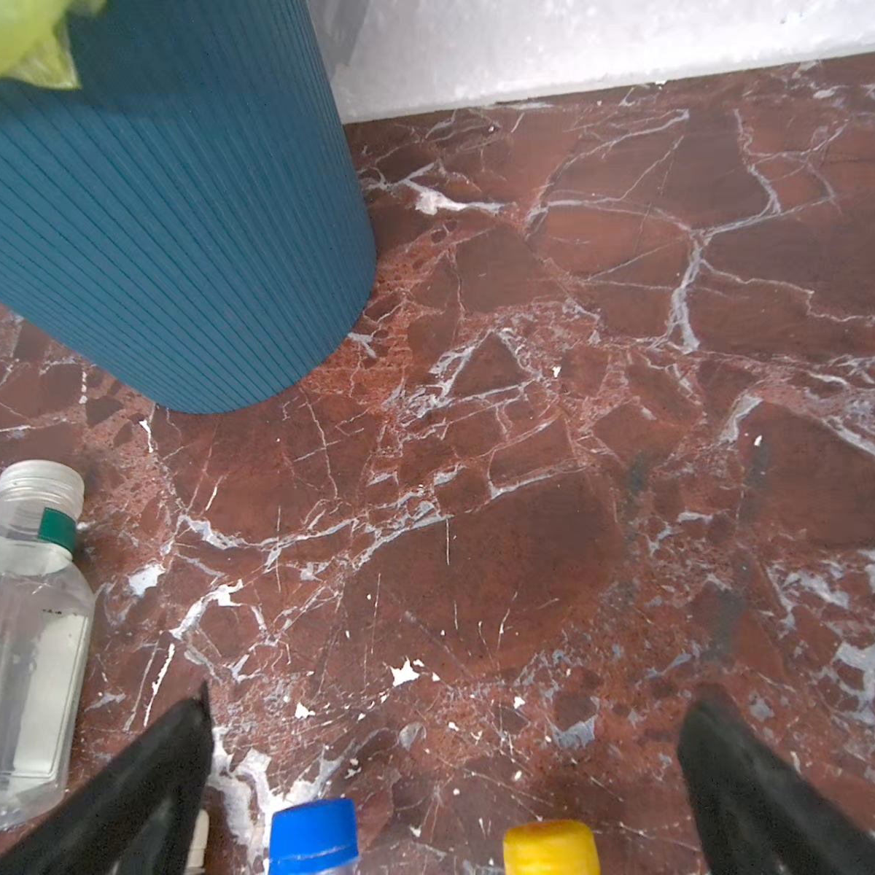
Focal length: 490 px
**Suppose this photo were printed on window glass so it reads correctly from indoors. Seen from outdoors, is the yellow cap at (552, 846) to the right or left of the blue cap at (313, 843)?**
left

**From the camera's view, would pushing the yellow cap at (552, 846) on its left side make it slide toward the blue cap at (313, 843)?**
no

